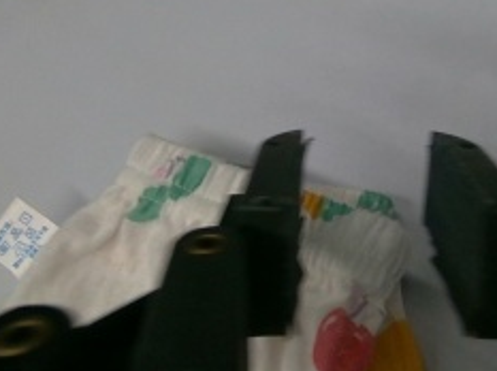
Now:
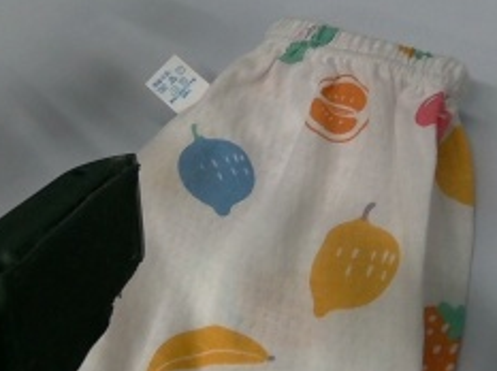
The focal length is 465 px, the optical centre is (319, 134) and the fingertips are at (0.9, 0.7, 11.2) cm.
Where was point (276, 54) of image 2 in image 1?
[124, 208]
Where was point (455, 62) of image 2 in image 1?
[383, 221]
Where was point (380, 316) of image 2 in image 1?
out of view
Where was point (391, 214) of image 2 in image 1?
out of view
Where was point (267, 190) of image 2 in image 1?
out of view
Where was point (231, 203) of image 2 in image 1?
out of view
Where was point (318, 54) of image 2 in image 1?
[180, 211]
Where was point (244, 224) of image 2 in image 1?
out of view
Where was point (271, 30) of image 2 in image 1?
[129, 159]
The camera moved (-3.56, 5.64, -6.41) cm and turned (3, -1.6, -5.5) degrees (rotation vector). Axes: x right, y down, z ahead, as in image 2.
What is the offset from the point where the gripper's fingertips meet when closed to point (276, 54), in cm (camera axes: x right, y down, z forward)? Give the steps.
In image 1: (124, 208)
Lens distortion: small
With the camera's turn undone = (124, 208) rotated by (-3, 1.6, 5.5) degrees = (130, 214)
Shift in y = 214 - 54 = 160 px
Pixels from centre = 214 - 134 = 80 px
Depth = (focal length * move down - pixels from centre * move ahead) / shift = (465 * 5.64 - 80 * (-6.41)) / 160 = (2622.6 - (-512.8)) / 160 = 3135.4 / 160 = 19.6 cm
Right of the camera = (x - centre x) * depth / focal length = (276 - 319) * 19.6 / 465 = -1.8 cm
Down from the camera = (y - centre y) * depth / focal length = (54 - 134) * 19.6 / 465 = -3.4 cm
Offset = (right, down, depth) - fingertips = (-1.8, -3.4, 19.6) - (0.9, 0.7, 11.2) = (-2.7, -4.1, 8.4) cm
Between the fingers? no
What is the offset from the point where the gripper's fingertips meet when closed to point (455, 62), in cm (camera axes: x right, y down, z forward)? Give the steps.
In image 1: (383, 221)
Lens distortion: small
With the camera's turn undone = (383, 221) rotated by (-3, 1.6, 5.5) degrees = (387, 253)
Shift in y = 253 - 62 = 191 px
Pixels from centre = 253 - 134 = 119 px
Depth = (focal length * move down - pixels from centre * move ahead) / shift = (465 * 5.64 - 119 * (-6.41)) / 191 = (2622.6 - (-762.79)) / 191 = 3385.39 / 191 = 17.7 cm
Right of the camera = (x - centre x) * depth / focal length = (455 - 319) * 17.7 / 465 = 5.2 cm
Down from the camera = (y - centre y) * depth / focal length = (62 - 134) * 17.7 / 465 = -2.7 cm
Offset = (right, down, depth) - fingertips = (5.2, -2.7, 17.7) - (0.9, 0.7, 11.2) = (4.3, -3.4, 6.5) cm
Between the fingers? no
